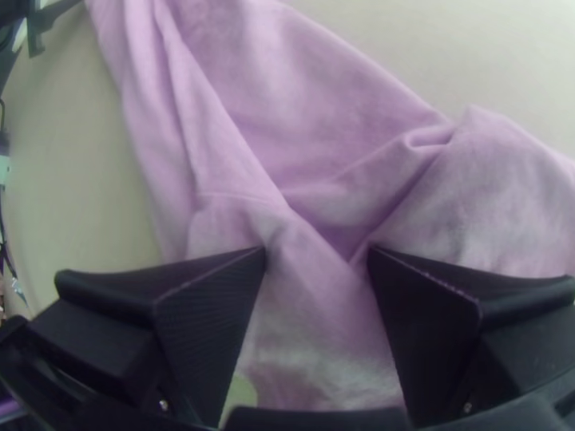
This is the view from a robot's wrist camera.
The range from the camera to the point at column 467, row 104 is 107 mm.
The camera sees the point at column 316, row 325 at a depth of 110 mm.
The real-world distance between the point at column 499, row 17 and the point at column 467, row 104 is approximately 74 mm.
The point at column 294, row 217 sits 108 mm from the camera.
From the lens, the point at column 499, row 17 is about 94 mm away.
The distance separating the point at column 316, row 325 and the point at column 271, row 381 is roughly 45 mm.
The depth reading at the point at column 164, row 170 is 122 mm.
